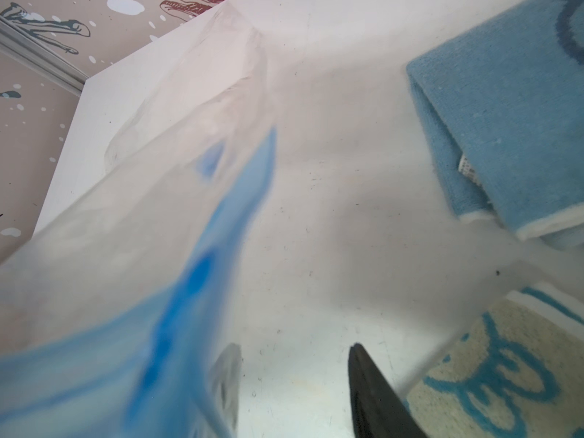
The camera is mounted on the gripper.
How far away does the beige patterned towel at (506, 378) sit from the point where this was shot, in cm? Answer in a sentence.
Relative to the camera, the beige patterned towel at (506, 378) sits at a depth of 11.4 centimetres.
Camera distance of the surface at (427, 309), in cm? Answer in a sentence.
The distance from the camera to the surface at (427, 309) is 15.6 centimetres.
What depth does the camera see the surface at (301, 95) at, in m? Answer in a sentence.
The distance from the camera to the surface at (301, 95) is 0.248 metres.
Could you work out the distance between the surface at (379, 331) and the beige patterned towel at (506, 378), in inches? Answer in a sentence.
Taking depth into account, the surface at (379, 331) and the beige patterned towel at (506, 378) are 2.6 inches apart.
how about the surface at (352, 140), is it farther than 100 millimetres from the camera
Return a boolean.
True
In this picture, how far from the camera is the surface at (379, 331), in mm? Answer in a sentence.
Seen from the camera, the surface at (379, 331) lies at a depth of 165 millimetres.
